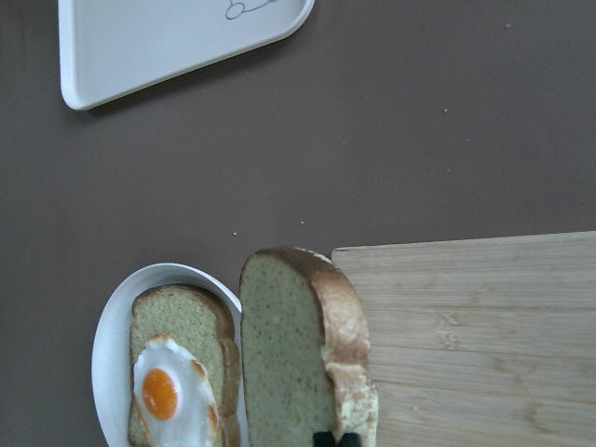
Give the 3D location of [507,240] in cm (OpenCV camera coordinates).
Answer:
(11.5, 1.0, 23.7)

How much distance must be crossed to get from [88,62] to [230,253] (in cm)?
27.6

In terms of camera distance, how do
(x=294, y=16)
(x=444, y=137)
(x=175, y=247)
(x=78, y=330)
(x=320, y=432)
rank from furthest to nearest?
1. (x=78, y=330)
2. (x=175, y=247)
3. (x=294, y=16)
4. (x=444, y=137)
5. (x=320, y=432)

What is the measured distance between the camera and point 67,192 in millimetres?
470

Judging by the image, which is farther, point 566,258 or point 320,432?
point 566,258

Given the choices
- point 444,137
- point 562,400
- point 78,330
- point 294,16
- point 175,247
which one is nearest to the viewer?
point 562,400

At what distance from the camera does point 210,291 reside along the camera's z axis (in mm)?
348

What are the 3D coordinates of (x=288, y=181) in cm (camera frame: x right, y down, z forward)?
(-0.8, -3.1, 32.9)

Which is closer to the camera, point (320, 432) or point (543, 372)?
point (320, 432)

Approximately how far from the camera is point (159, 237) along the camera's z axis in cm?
39.7

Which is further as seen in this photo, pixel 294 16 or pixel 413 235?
pixel 294 16

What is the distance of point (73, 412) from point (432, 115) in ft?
1.502

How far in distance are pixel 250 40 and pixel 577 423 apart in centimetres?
33.1

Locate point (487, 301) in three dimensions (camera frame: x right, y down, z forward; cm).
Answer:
(10.5, 4.4, 24.0)

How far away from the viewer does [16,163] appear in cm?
52.6

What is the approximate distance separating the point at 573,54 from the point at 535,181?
72mm

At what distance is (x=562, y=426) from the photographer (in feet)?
0.718

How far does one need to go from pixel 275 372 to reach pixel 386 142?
0.595 feet

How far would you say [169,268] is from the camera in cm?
35.5

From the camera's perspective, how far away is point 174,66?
0.385m

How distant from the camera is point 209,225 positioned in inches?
14.44

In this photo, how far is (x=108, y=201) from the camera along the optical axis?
17.14 inches

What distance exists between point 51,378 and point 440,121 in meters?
0.478
